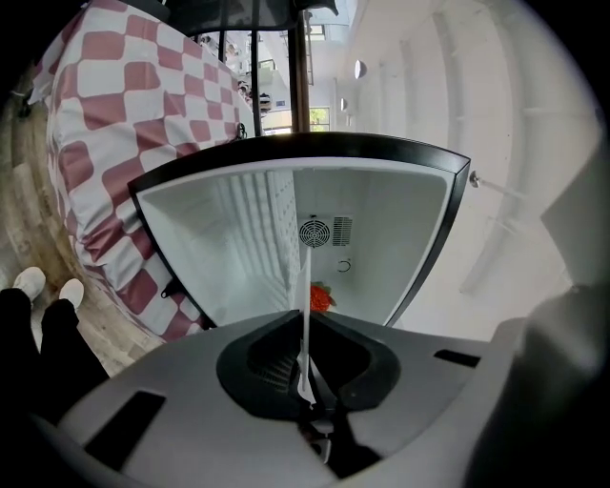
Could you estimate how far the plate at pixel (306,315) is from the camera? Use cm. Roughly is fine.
10cm
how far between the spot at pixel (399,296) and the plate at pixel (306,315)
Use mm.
187mm
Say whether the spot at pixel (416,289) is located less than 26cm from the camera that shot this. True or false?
true
